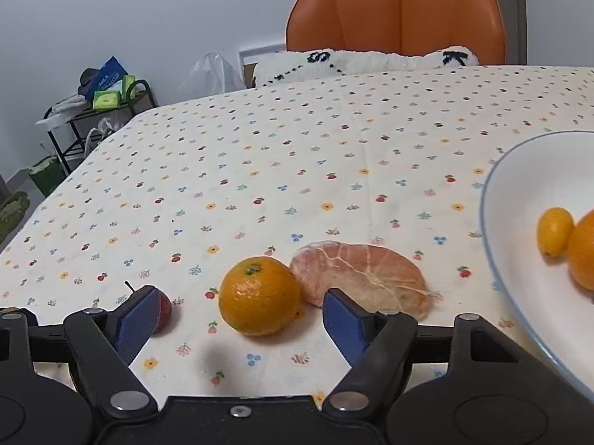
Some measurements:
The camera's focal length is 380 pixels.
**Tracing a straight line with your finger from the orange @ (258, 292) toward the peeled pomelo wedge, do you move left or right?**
right

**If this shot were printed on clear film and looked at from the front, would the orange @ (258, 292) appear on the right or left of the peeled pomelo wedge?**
left

